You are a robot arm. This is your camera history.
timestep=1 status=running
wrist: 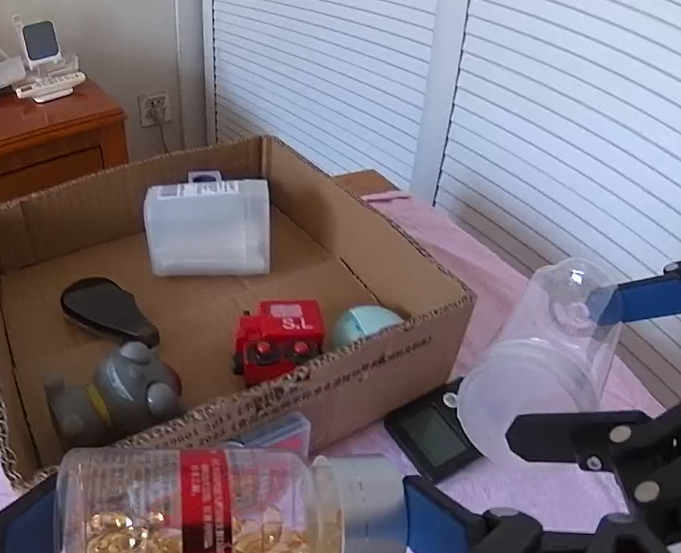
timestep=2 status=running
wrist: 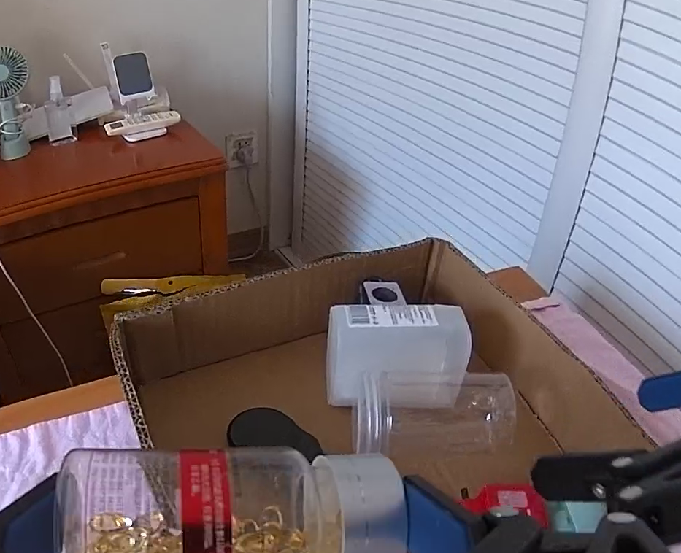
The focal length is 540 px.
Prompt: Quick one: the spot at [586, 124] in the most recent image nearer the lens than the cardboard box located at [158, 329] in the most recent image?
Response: No.

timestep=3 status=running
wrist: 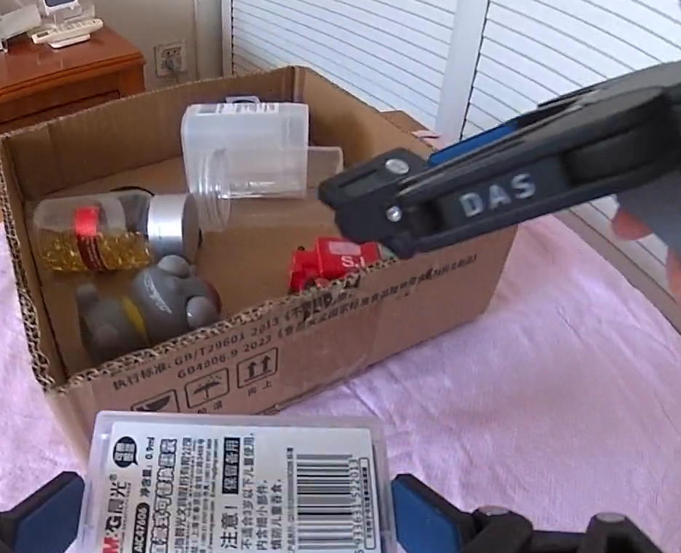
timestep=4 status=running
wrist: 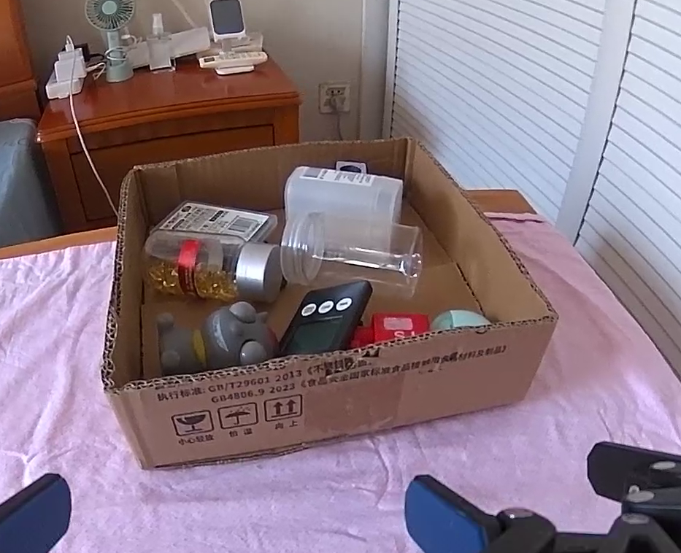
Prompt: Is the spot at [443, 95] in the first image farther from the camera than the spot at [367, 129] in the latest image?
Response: No.

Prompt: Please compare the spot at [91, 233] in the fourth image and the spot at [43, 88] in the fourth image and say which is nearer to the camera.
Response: spot at [91, 233] in the fourth image

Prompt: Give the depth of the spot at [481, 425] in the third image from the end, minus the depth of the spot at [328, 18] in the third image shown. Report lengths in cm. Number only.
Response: -63.5

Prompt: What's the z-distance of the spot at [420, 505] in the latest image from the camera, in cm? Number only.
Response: 13.0

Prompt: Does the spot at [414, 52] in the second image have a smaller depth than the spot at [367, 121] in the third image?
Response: No.

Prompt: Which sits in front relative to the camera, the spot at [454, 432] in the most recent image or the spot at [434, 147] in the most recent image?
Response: spot at [454, 432] in the most recent image

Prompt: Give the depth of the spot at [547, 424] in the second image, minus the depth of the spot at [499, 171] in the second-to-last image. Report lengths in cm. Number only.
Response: 20.7

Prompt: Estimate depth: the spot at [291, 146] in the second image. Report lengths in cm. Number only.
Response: 135.6

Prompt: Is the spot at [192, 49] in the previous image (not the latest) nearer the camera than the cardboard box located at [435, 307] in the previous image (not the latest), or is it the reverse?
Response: cardboard box located at [435, 307] in the previous image (not the latest)

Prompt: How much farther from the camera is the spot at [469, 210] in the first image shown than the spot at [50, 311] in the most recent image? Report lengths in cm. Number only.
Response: 34.6

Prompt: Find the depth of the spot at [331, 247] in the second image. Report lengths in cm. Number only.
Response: 133.7

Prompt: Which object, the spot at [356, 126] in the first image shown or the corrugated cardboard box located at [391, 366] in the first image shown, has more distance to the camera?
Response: spot at [356, 126] in the first image shown

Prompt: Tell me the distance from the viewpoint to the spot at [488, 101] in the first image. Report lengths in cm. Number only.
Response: 64.2

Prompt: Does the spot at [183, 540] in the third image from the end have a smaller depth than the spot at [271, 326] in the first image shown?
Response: Yes.

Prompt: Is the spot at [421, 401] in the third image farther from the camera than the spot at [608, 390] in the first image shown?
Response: No.

